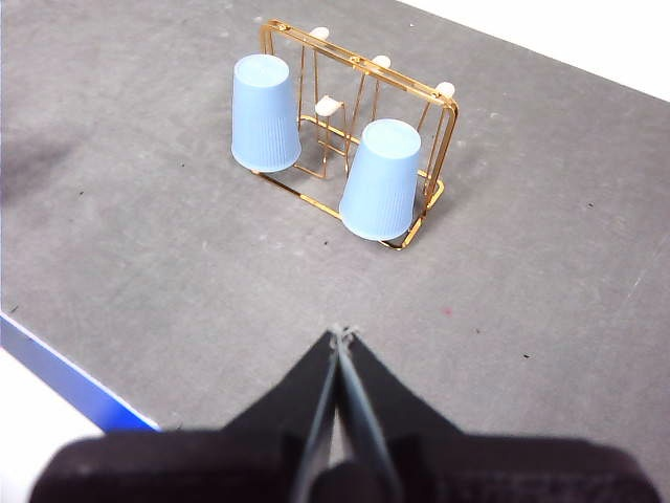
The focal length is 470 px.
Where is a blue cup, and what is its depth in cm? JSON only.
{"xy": [266, 141], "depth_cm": 48.7}
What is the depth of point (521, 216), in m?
0.588
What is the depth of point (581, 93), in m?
0.727
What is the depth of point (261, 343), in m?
0.478
